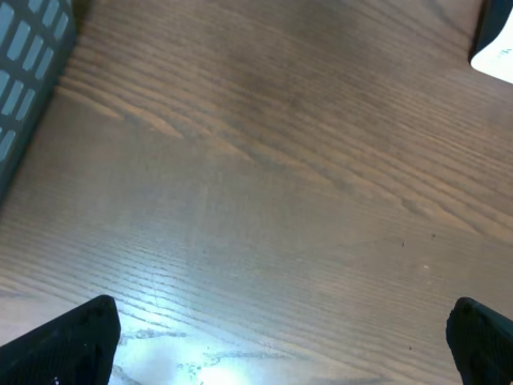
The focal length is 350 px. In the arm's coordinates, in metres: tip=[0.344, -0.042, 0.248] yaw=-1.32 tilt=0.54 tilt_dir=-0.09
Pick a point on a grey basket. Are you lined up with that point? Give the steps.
Grey basket: pixel (4, 39)
Spot straight below the gripper: (229, 238)
Gap right in the picture ≈ -0.150 m
Gap up in the picture ≈ 0.135 m
Picture right, in the arm's axes = (cos(yaw), sin(yaw)) = (cos(-1.32), sin(-1.32)) = (0.248, -0.969)
Picture up, in the arm's axes = (-sin(yaw), cos(yaw)) = (0.969, 0.248)
Move = gap right * picture right + gap up * picture up = -0.150 * (0.248, -0.969) + 0.135 * (0.969, 0.248) = (0.094, 0.179) m
Target = tip + move = (0.344, -0.042) + (0.094, 0.179) = (0.438, 0.137) m
Distance to move = sqrt(0.094^2 + 0.179^2) = 0.202 m
Lined up (within 0.02 m)? 0.202 >= 0.02, so no
